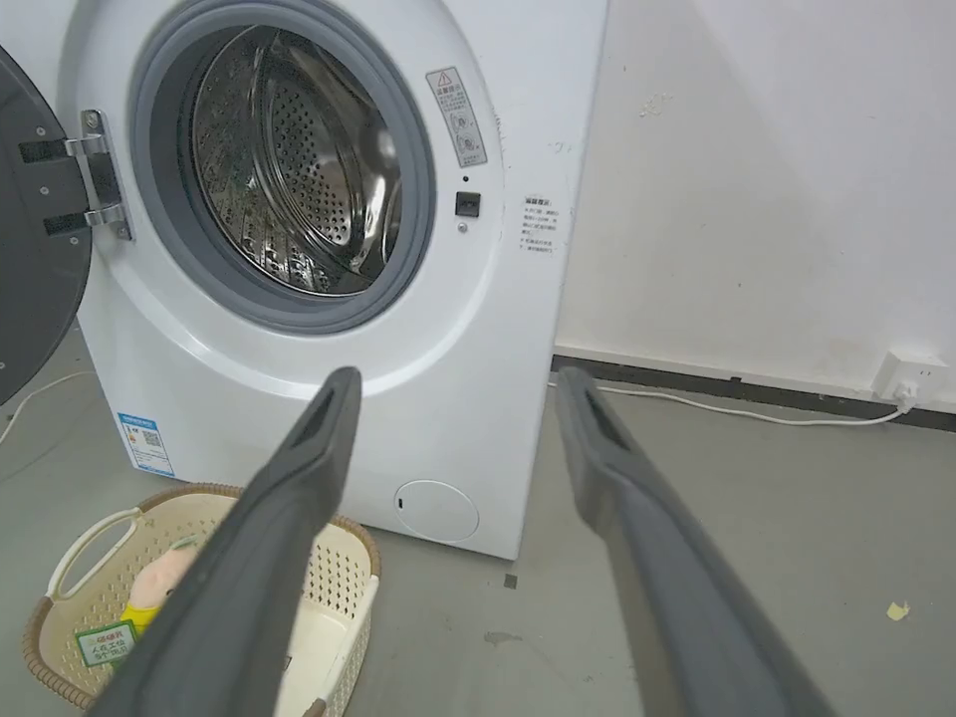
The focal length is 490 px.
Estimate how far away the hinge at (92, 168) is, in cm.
49.9
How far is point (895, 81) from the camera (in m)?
0.71
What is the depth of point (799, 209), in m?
0.83
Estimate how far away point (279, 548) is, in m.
0.07
